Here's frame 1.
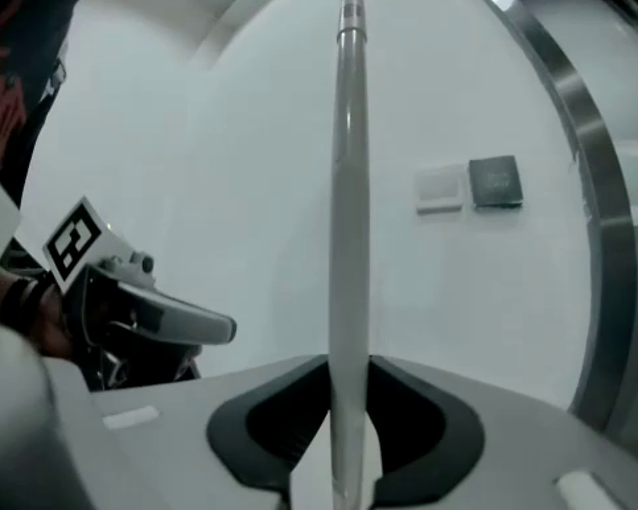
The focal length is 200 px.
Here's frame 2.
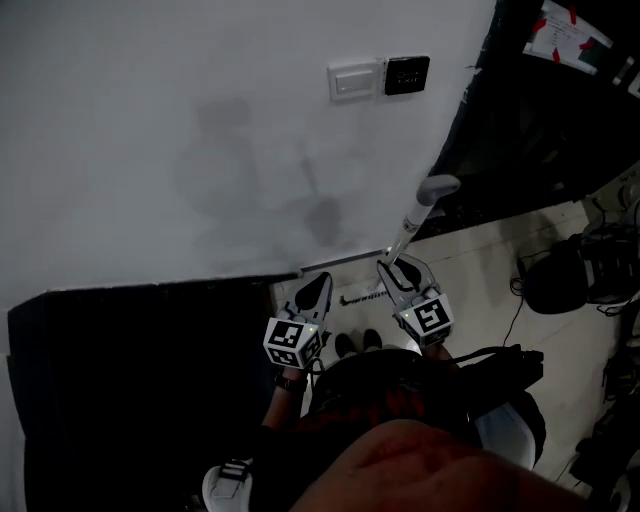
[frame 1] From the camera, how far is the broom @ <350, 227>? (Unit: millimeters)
95 millimeters
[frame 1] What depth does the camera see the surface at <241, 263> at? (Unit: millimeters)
693 millimeters
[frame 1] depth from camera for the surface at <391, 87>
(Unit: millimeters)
387 millimeters
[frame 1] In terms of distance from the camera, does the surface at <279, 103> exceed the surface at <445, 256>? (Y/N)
Y
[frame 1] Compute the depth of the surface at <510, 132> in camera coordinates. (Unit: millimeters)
221 millimeters
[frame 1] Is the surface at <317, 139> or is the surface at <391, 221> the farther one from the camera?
the surface at <317, 139>
